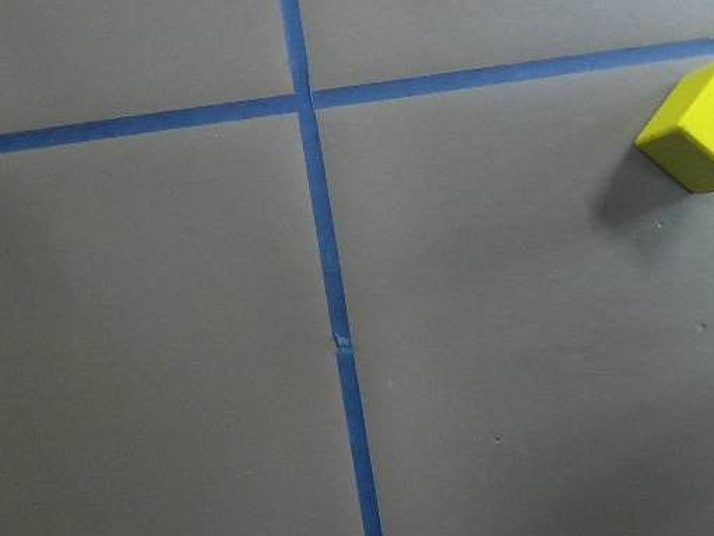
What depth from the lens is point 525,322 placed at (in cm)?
36.3

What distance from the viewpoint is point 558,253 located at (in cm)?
36.2

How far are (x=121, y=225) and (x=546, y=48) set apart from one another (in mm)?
252

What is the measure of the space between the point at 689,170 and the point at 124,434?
1.101 feet

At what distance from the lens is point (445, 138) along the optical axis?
1.178ft

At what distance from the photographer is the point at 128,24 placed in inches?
13.91

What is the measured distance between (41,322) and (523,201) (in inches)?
10.60

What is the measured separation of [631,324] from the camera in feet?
1.196

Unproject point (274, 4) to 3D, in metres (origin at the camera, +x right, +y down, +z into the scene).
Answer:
(-0.044, -0.142, 0.355)

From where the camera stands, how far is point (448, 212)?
36.0cm

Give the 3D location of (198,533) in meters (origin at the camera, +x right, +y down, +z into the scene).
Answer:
(-0.086, 0.145, 0.362)

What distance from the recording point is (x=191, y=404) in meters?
0.360

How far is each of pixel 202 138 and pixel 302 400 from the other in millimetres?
152

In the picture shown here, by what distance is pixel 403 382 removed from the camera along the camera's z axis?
0.362 meters

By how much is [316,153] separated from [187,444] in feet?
0.567

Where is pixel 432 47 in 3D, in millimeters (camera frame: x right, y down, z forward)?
(42, -122, 357)

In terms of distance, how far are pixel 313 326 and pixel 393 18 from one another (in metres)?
0.174

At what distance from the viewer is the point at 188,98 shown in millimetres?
355
